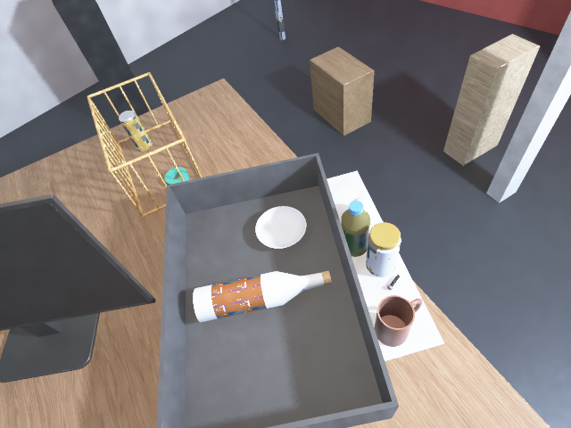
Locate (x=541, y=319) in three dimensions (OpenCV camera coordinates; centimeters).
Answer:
(113.8, 47.1, 167.1)

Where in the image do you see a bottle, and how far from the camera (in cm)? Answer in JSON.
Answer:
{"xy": [356, 228], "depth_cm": 81.9}

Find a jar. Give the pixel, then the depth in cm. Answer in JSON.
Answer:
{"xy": [383, 249], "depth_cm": 77.1}

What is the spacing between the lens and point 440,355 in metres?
0.754

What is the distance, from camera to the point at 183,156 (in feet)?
3.974

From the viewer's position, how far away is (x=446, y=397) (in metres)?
0.709

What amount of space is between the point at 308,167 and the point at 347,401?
0.557 m

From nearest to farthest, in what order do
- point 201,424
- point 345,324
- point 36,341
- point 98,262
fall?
point 98,262 → point 201,424 → point 345,324 → point 36,341

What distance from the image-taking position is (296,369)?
0.768m

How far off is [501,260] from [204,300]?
5.359 feet

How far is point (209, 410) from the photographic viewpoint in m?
0.743

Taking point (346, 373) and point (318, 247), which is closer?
point (346, 373)

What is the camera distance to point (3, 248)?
23.34 inches

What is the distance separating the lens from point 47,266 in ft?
2.121

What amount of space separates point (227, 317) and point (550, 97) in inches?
61.17

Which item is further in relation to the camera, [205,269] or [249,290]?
[205,269]

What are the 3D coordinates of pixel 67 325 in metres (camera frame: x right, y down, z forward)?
(-0.518, 0.264, 0.892)

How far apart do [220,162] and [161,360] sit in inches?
25.30

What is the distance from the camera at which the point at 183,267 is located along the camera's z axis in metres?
0.934

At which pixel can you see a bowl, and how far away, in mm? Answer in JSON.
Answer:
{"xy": [280, 226], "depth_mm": 982}
